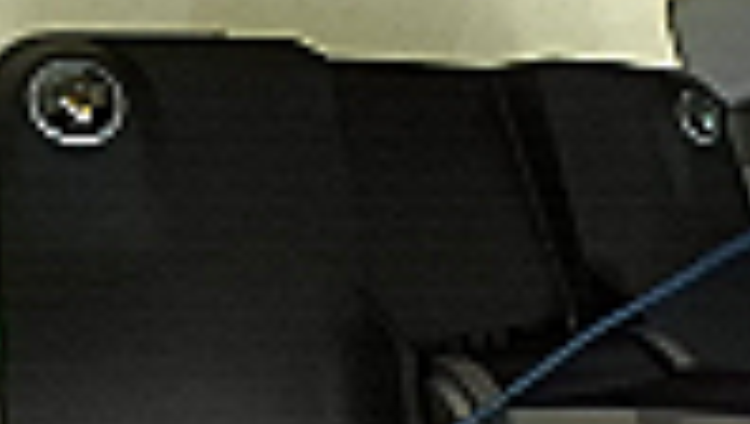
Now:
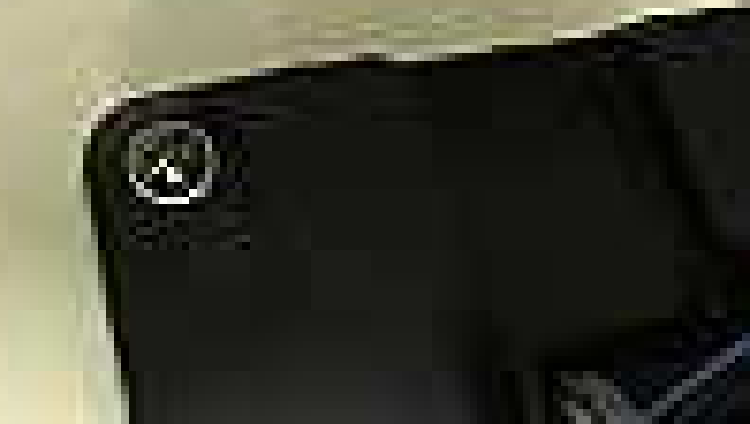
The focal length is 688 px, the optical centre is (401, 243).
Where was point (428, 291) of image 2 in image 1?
[317, 266]
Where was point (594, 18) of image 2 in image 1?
[494, 53]
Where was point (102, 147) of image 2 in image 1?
[3, 72]
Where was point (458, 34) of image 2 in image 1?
[367, 43]
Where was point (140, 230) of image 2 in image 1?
[31, 164]
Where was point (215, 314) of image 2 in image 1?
[100, 259]
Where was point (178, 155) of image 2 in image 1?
[85, 93]
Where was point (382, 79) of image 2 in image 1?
[299, 63]
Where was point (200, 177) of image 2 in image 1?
[108, 118]
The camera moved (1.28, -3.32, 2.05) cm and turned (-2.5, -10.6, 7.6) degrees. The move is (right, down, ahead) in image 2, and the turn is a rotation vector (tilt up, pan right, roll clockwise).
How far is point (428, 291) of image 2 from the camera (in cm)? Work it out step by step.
Match in image 1: (317, 266)
Lens distortion: small
Corrected for the turn = (317, 266) rotated by (2.5, 10.6, -7.6) degrees = (446, 238)
Shift in y = 238 − 291 = -53 px
Pixels from centre = 238 − 243 = -5 px
Depth = (focal length × move down − pixels from centre × move ahead) ÷ shift = (688 × (-3.32) − (-5) × 2.05) ÷ (-53) = (-2284.16 − (-10.25)) ÷ (-53) = -2273.91 ÷ (-53) = 42.9 cm
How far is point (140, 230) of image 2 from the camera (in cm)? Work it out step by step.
Match in image 1: (31, 164)
Lens distortion: small
Corrected for the turn = (31, 164) rotated by (2.5, 10.6, -7.6) degrees = (172, 179)
Shift in y = 179 − 230 = -51 px
Pixels from centre = 179 − 243 = -64 px
Depth = (focal length × move down − pixels from centre × move ahead) ÷ shift = (688 × (-3.32) − (-64) × 2.05) ÷ (-51) = (-2284.16 − (-131.2)) ÷ (-51) = -2152.96 ÷ (-51) = 42.2 cm
